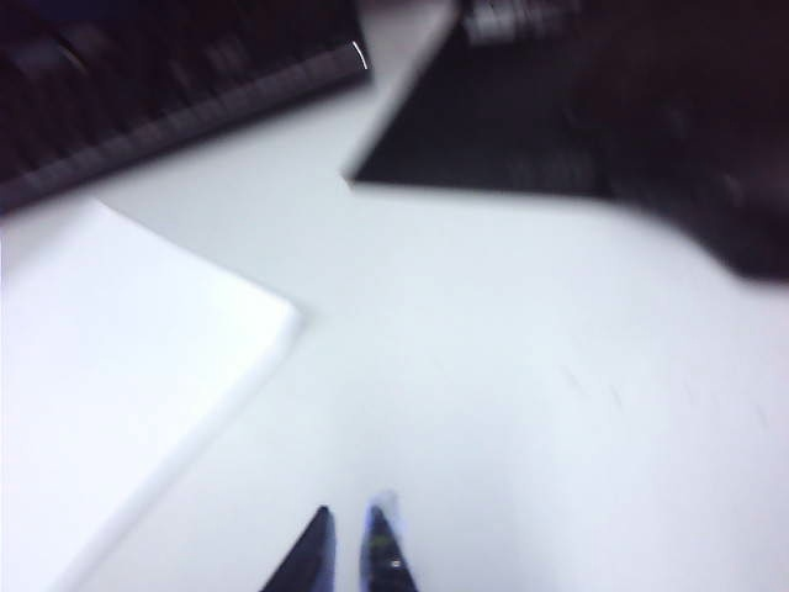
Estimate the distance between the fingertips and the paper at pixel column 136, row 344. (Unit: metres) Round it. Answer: 0.22 m.
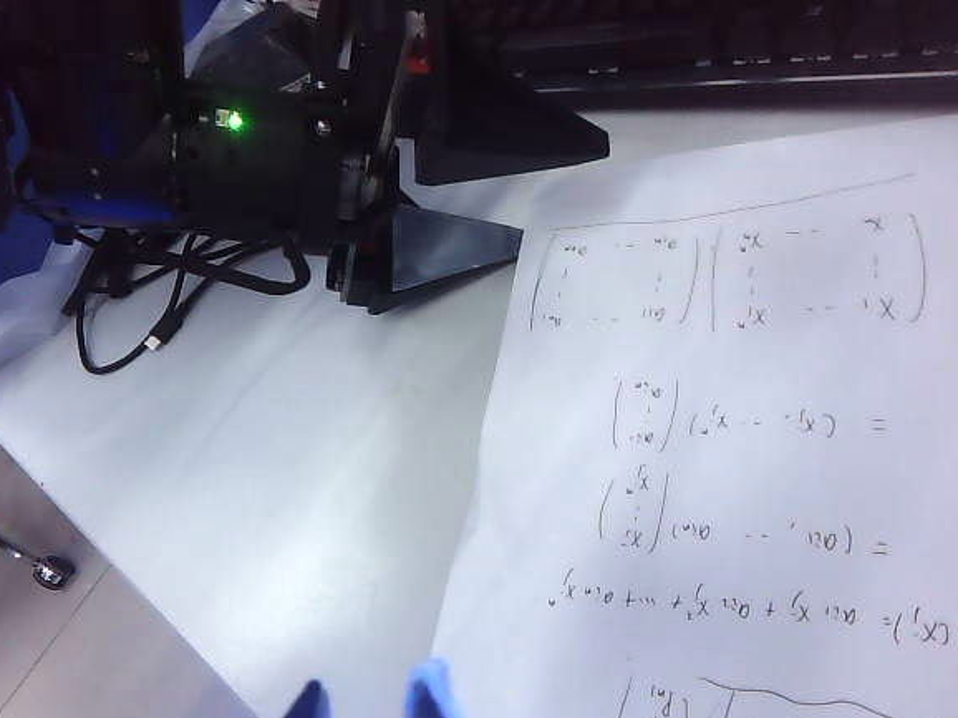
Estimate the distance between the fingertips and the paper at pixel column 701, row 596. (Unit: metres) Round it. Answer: 0.19 m.
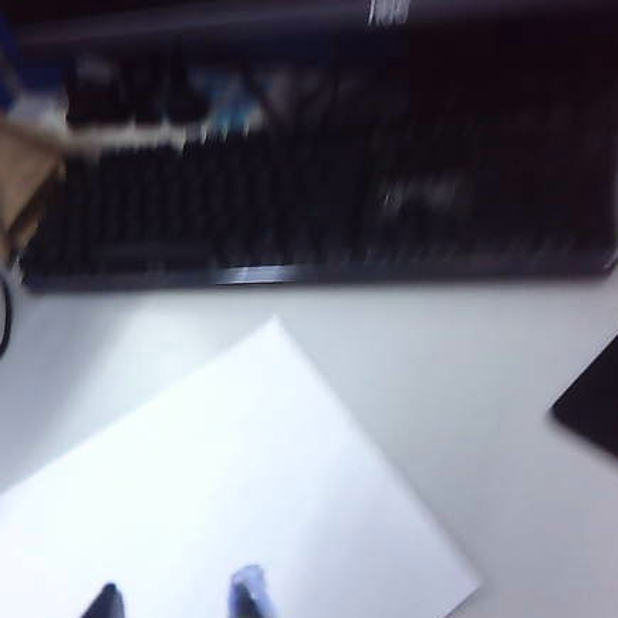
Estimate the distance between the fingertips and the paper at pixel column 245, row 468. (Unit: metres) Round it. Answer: 0.29 m.
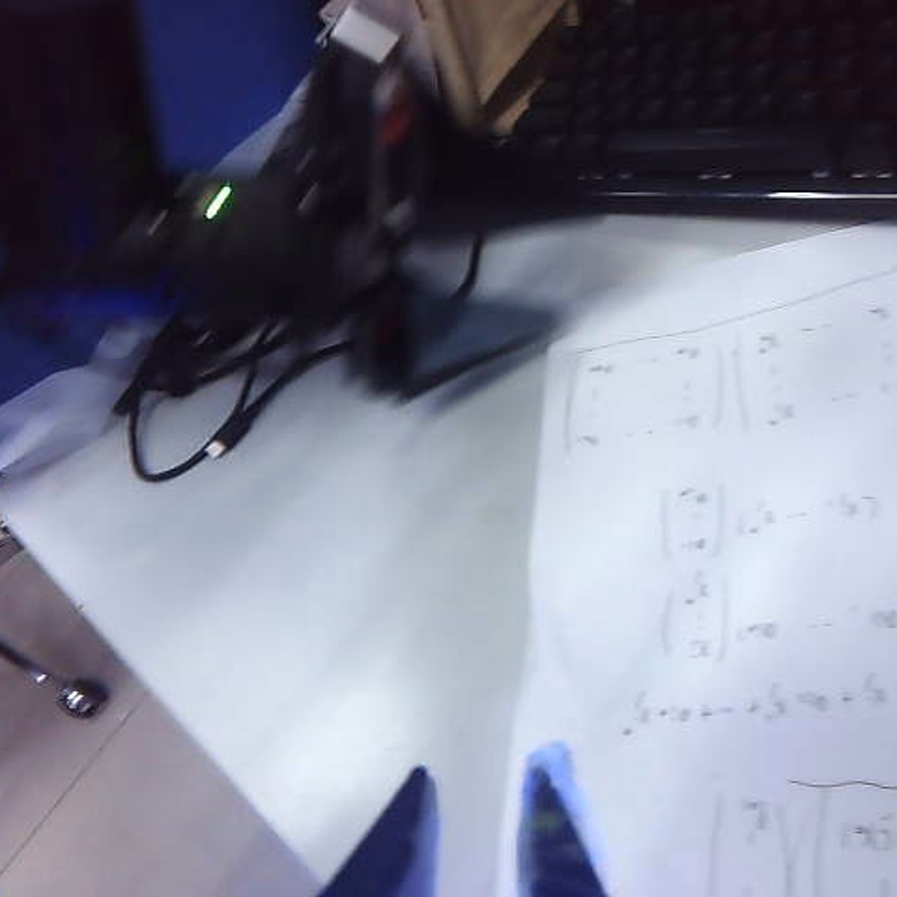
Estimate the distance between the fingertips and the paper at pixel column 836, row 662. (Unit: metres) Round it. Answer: 0.21 m.
